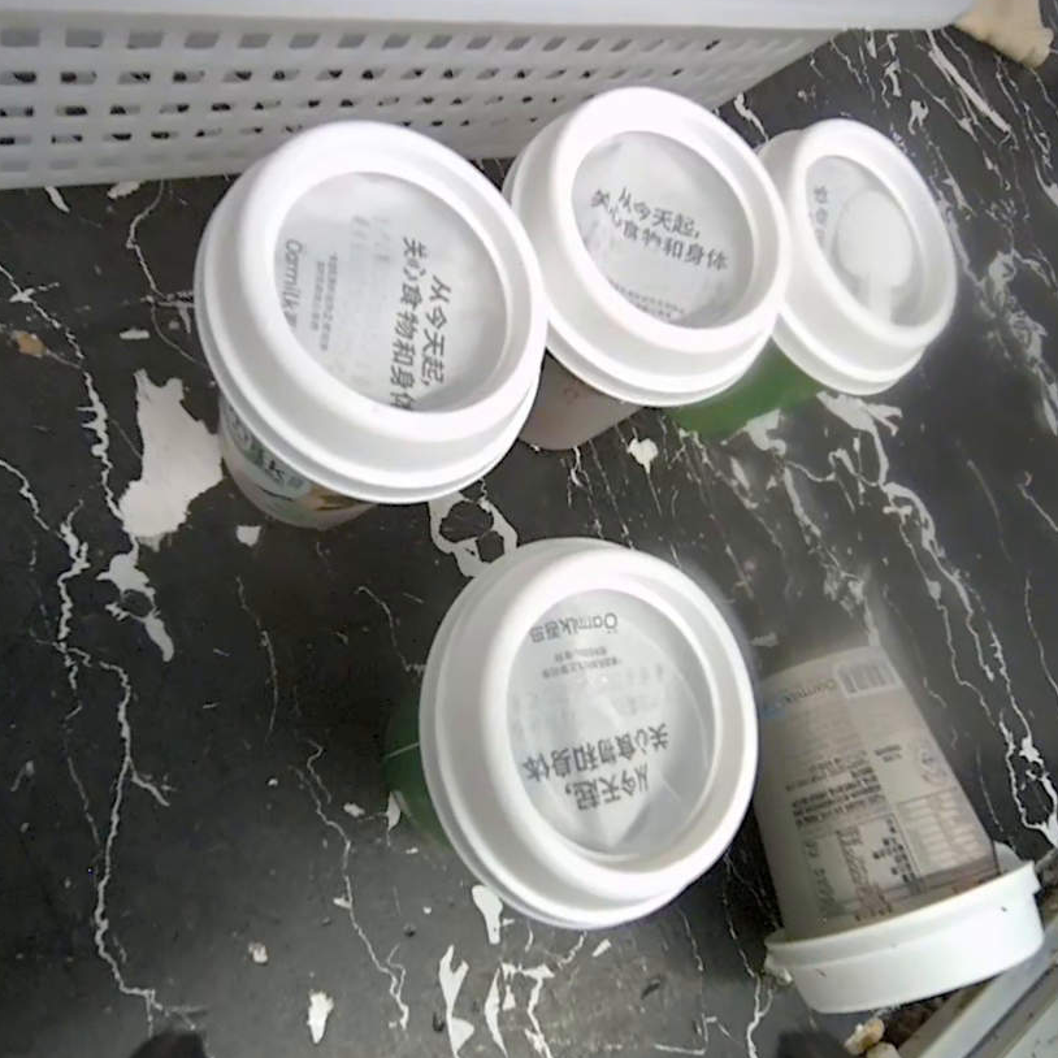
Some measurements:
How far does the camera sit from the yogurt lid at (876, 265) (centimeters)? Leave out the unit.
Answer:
24.7
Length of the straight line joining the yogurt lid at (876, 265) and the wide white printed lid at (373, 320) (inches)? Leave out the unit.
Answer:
6.1
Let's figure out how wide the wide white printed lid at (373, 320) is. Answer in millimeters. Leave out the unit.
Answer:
68
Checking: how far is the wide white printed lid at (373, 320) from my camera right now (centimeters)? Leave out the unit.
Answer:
17.5
